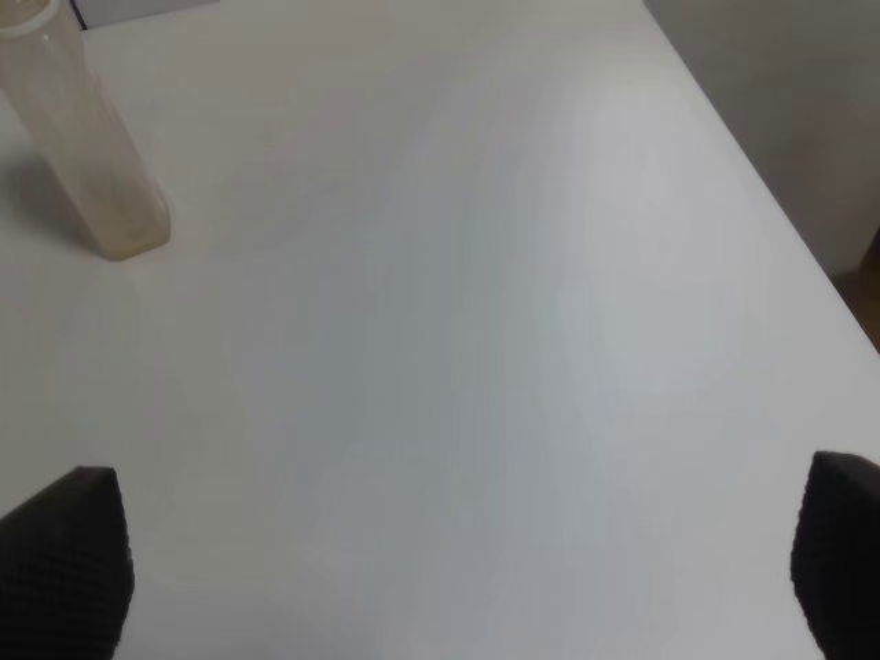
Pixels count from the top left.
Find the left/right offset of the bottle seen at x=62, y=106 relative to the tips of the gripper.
188 mm to the left, roughly.

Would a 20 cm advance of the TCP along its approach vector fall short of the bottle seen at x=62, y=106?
yes

